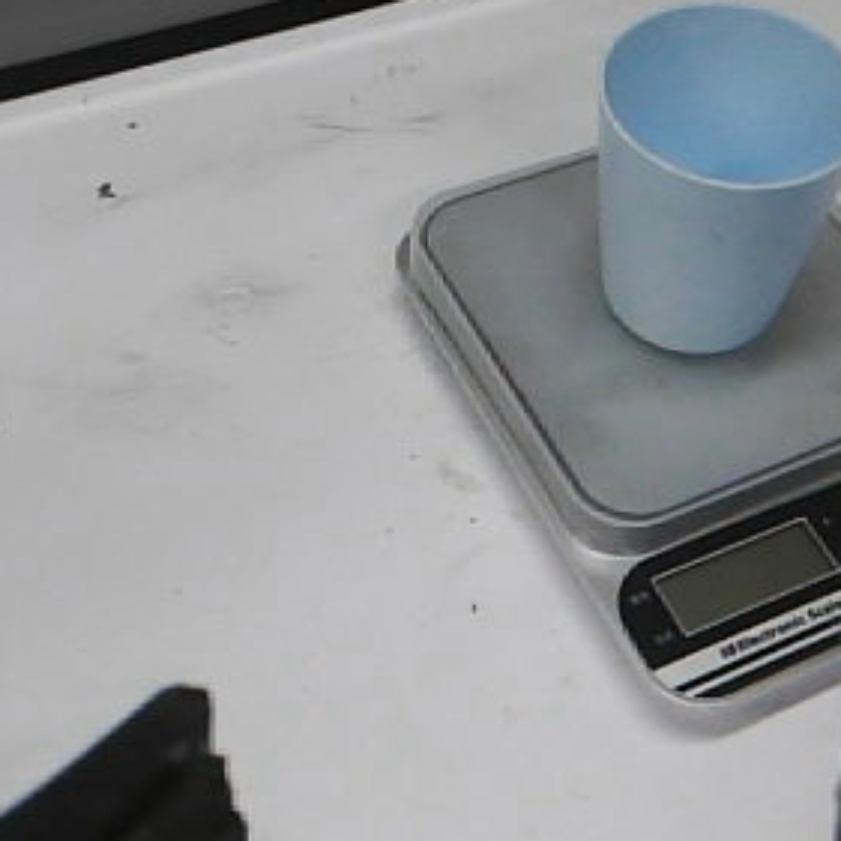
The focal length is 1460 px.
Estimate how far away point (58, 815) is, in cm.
9.2
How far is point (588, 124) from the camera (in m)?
0.575
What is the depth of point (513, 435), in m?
0.448
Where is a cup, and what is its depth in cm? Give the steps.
Position in the image: (734, 112)
Endpoints: (733, 7), (733, 348)
Apparent size = 348 − 7 = 341 px
True size ≈ 9.9 cm
Depth = focal length × true size ÷ apparent size = 1460 × 9.9 ÷ 341 = 42.4 cm
